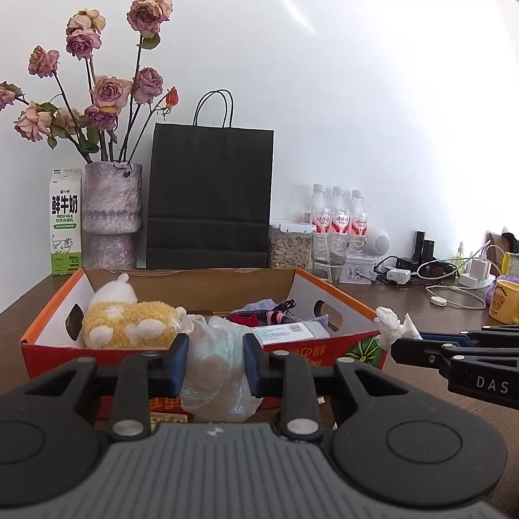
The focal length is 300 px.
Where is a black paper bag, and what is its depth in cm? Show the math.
Location: (209, 200)
Endpoints: (148, 195), (270, 200)
Span in pixels = √((270 - 148)² + (200 - 195)²) = 122 px
Physical span ≈ 24.8 cm
Depth = focal length · physical span / span in pixels = 300 · 24.8 / 122 = 61.0 cm
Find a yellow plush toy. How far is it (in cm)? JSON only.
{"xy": [127, 323], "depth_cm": 27.4}
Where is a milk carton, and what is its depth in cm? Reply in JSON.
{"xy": [66, 228], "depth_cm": 57.6}
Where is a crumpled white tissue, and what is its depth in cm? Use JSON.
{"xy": [393, 325], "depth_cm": 18.8}
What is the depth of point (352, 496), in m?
0.04
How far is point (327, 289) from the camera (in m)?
0.37
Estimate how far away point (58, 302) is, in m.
0.27
